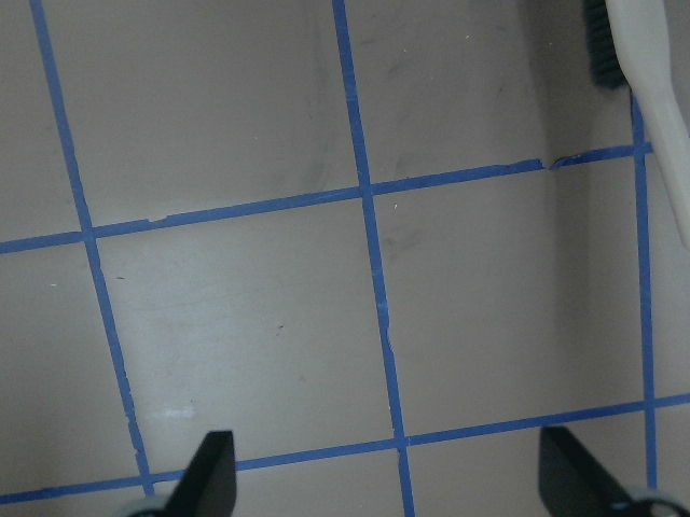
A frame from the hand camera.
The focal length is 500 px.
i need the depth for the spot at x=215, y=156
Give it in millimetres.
~424 mm.

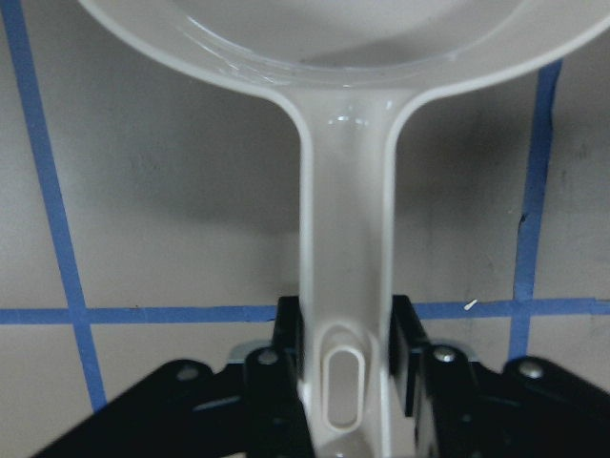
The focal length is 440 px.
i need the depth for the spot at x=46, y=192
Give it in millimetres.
~222 mm.

